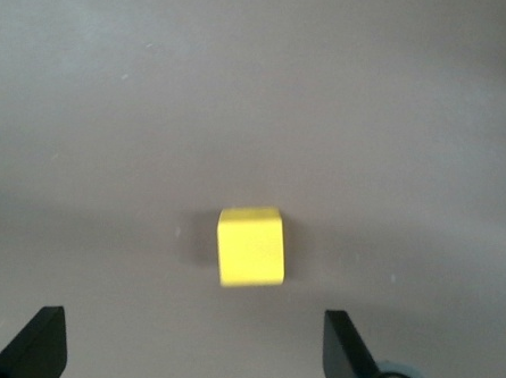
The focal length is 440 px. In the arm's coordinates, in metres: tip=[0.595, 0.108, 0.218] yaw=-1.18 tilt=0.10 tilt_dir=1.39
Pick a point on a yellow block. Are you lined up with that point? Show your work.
Yellow block: at (249, 232)
Going straight down, the gripper lands at: (231, 222)
Offset right in the picture ≈ 0.014 m
Offset up in the picture ≈ -0.007 m
Picture right, in the arm's axes = (cos(yaw), sin(yaw)) = (cos(-1.18), sin(-1.18)) = (0.381, -0.925)
Picture up, in the arm's axes = (-sin(yaw), cos(yaw)) = (0.925, 0.381)
Move = offset right × picture right + offset up × picture up = 0.014 × (0.381, -0.925) + (-0.007) × (0.925, 0.381) = (-0.001, -0.016) m
Target = tip + move = (0.595, 0.108) + (-0.001, -0.016) = (0.594, 0.092) m
Distance to move = √((-0.001)² + (-0.016)²) = 0.016 m
Lined up (within 0.02 m)? 0.016 < 0.02, so yes
